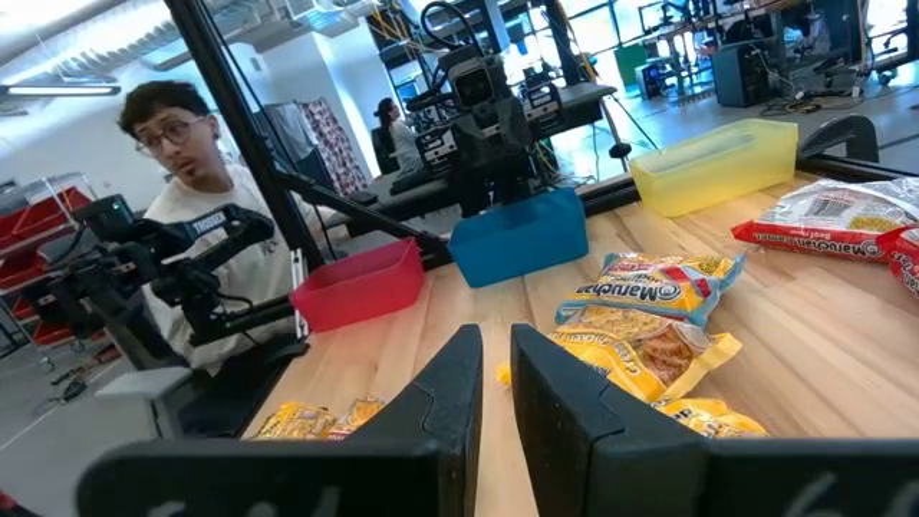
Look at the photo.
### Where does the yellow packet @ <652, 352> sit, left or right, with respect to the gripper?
Right, judging by the image.

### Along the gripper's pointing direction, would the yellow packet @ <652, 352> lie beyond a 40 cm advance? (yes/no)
No

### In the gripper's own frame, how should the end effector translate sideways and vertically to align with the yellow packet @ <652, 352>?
Shift 12.4 cm right and 11.4 cm down.

